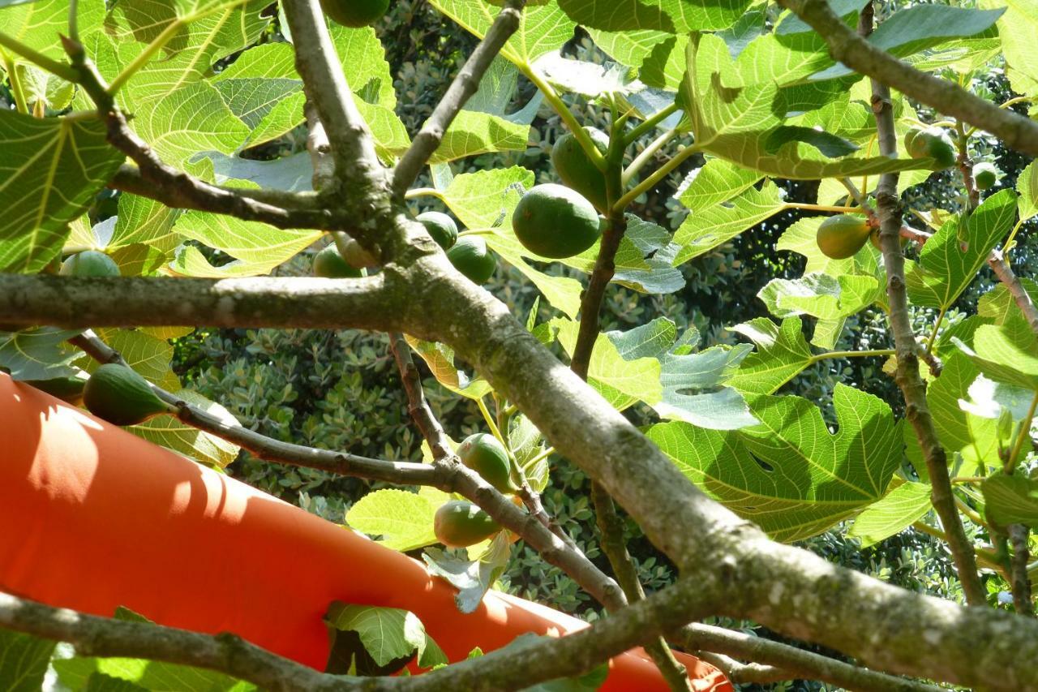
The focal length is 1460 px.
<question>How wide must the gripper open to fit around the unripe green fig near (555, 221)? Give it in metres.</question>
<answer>Around 0.044 metres across.</answer>
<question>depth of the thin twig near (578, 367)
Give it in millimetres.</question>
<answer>Maybe 759 millimetres.</answer>
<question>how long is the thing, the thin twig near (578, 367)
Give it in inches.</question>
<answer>It comes to about 11.8 inches.</answer>
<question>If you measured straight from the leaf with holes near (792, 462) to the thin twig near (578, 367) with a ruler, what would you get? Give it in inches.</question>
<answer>Just about 11.3 inches.</answer>
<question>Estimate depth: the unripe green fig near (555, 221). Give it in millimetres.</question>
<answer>Close to 885 millimetres.</answer>
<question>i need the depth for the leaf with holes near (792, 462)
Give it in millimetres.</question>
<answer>Roughly 990 millimetres from the viewpoint.</answer>
